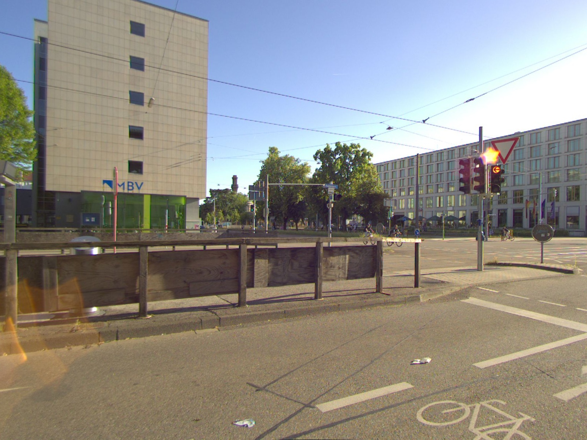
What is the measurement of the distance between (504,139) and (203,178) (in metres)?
33.5

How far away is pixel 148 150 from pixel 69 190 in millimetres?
7754

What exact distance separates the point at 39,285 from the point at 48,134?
35444 mm

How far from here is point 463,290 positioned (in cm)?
759

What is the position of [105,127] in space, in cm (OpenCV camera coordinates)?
(-1779, -846, 3571)

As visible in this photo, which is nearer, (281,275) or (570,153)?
(281,275)

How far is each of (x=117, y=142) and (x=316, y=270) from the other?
3534 cm

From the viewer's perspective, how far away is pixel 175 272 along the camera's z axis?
5.42 m

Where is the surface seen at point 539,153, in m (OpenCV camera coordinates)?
(54.53, -14.12, 76.73)

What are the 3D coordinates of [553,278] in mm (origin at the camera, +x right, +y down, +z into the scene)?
(7096, 1529, 9406)

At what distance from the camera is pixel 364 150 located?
6784cm

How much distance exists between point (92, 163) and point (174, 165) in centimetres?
721

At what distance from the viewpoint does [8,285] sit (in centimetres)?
448

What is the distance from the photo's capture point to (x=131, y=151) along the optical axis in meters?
36.7

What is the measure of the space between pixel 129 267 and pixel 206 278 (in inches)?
41.9

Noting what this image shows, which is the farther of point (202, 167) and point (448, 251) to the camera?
point (202, 167)

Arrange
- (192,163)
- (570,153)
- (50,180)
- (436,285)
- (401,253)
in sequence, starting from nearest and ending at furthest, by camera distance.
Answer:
(436,285), (401,253), (50,180), (192,163), (570,153)

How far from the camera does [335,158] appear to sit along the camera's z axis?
208 feet

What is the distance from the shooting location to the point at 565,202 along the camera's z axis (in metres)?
71.8

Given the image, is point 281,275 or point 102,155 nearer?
point 281,275

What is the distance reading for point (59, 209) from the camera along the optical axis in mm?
34373

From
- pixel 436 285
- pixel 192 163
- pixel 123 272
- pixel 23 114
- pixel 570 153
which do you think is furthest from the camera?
pixel 570 153

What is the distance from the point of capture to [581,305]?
640 cm
